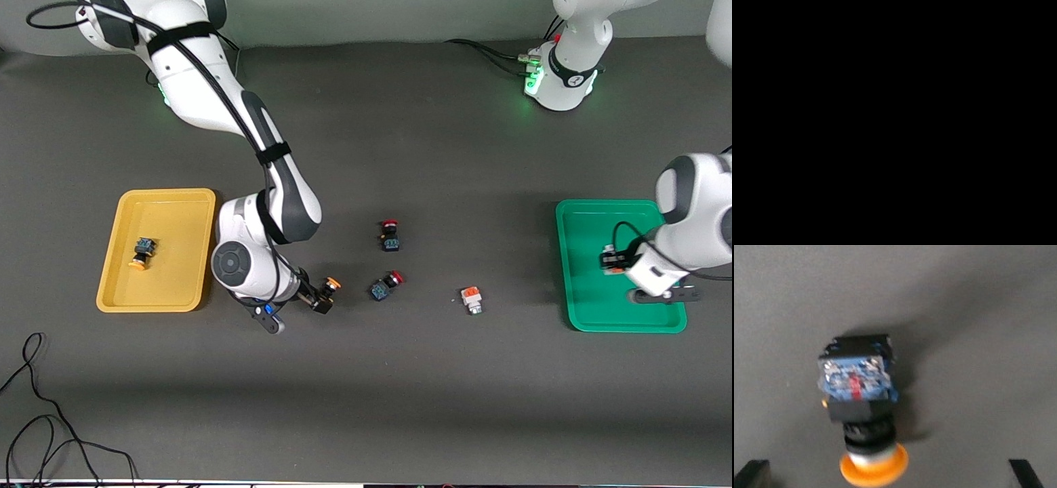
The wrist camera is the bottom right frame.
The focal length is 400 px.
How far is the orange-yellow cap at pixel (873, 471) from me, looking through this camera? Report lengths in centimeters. about 23.0 cm
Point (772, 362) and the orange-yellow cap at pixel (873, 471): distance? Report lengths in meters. about 0.086 m
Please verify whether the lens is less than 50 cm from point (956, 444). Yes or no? yes
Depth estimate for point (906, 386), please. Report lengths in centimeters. about 23.7 cm
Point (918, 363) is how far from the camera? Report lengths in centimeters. about 22.9 cm
